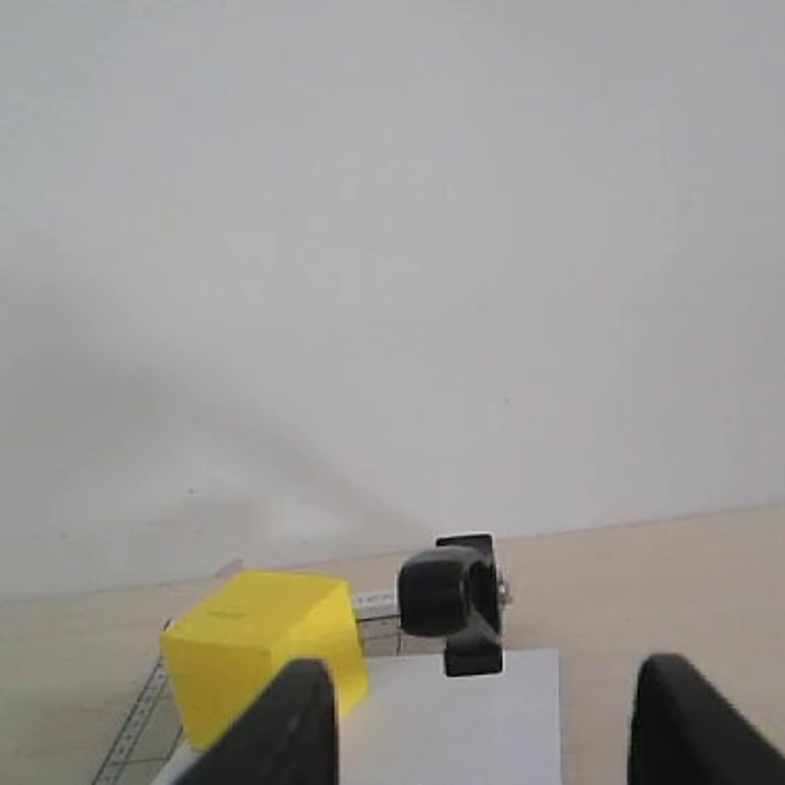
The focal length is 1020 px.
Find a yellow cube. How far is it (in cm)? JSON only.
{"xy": [273, 617], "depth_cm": 45.0}
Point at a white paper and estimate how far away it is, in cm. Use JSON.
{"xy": [430, 736], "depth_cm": 45.6}
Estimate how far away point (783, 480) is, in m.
0.695
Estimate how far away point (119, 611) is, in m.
0.704
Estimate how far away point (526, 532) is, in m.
0.712
